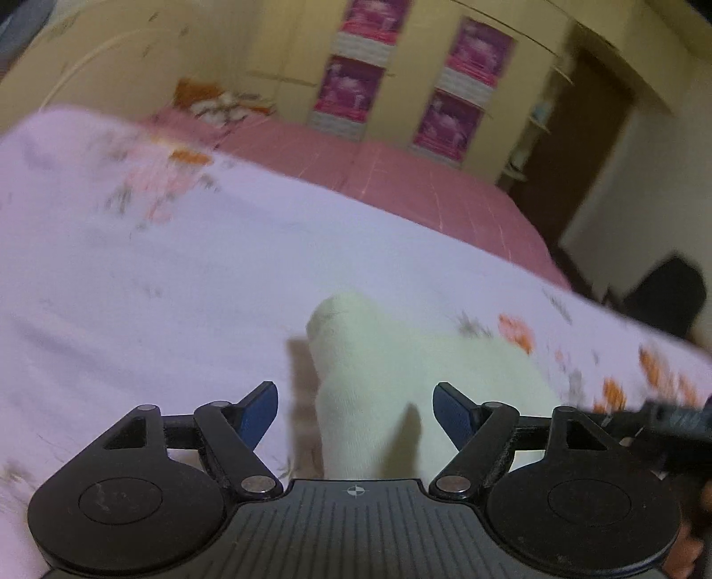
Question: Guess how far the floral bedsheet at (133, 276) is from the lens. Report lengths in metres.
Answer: 0.21 meters

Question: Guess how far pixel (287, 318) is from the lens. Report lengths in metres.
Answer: 0.23 meters

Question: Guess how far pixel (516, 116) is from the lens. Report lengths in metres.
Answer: 2.05 meters

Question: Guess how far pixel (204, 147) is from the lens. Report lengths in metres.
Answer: 1.17 meters

